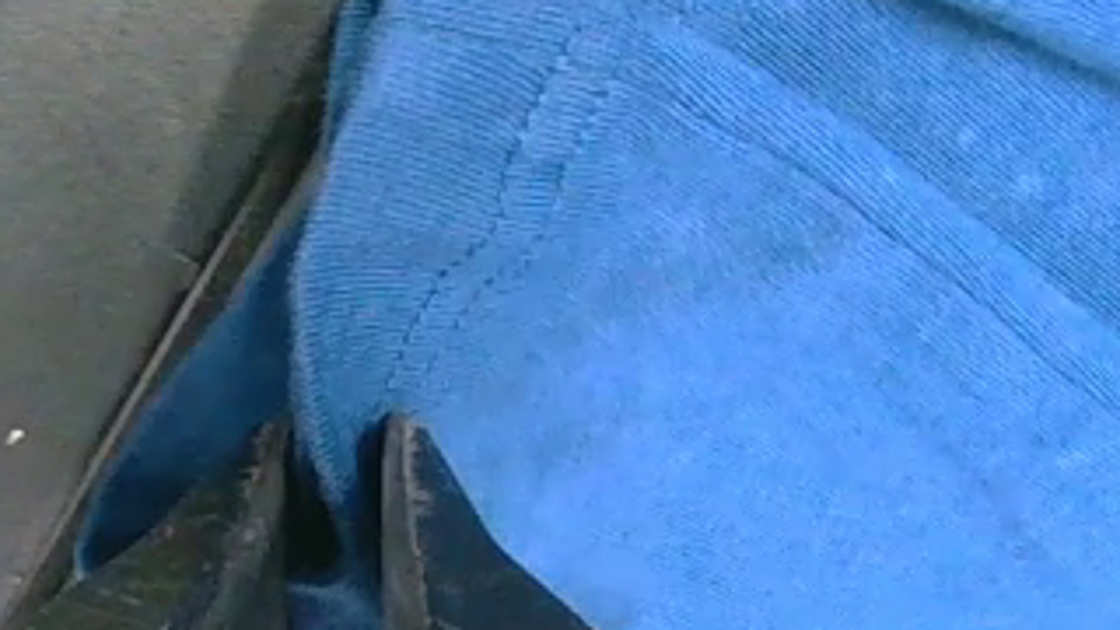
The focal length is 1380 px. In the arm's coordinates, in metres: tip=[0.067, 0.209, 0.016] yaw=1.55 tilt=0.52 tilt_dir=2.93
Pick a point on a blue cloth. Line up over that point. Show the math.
Blue cloth: at (904, 246)
Where the gripper would land: (335, 454)
Error right in the image ~ 0.059 m
Error up in the image ~ 0.023 m
Image right, in the arm's axes = (cos(yaw), sin(yaw)) = (cos(1.55), sin(1.55)) = (0.021, 1.000)
Image up, in the arm's axes = (-sin(yaw), cos(yaw)) = (-1.000, 0.021)
Move = error right * image right + error up * image up = 0.059 * (0.021, 1.000) + 0.023 * (-1.000, 0.021) = (-0.022, 0.059) m
Goal = tip + move = (0.067, 0.209) + (-0.022, 0.059) = (0.045, 0.268) m
Distance to move = sqrt((-0.022)**2 + 0.059**2) = 0.063 m
Already lined up (within 0.02 m)? 0.063 >= 0.02, so no
